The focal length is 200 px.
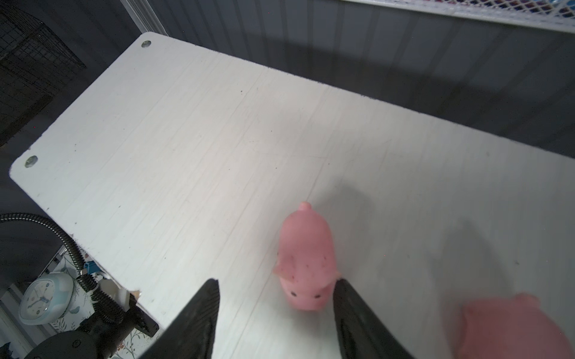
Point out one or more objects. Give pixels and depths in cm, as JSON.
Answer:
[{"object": "white two-tier shelf", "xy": [186, 140], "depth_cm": 17.3}, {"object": "little clock", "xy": [39, 299], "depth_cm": 45.3}]

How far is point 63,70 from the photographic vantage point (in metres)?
0.383

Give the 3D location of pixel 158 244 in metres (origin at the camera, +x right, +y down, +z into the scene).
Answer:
(-0.083, 0.045, 0.141)

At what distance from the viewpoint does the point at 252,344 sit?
110 mm

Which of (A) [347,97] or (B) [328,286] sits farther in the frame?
(A) [347,97]

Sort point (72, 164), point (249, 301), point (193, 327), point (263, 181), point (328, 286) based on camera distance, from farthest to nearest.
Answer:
1. point (72, 164)
2. point (263, 181)
3. point (249, 301)
4. point (328, 286)
5. point (193, 327)

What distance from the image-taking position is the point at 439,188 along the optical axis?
0.127 meters

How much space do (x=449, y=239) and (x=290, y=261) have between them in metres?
0.094

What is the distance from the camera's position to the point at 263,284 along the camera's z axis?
0.121 meters

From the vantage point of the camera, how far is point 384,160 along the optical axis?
0.457 ft

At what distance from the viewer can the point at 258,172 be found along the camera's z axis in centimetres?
15.0

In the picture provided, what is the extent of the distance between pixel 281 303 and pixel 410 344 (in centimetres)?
6.7

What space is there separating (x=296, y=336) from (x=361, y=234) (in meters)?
0.065

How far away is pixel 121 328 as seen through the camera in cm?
27.8

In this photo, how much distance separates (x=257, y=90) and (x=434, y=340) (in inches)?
7.67

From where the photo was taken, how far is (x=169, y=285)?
12.9 centimetres

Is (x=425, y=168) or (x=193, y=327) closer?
(x=193, y=327)

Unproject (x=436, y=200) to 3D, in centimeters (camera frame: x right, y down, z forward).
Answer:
(9.8, 1.5, 12.4)
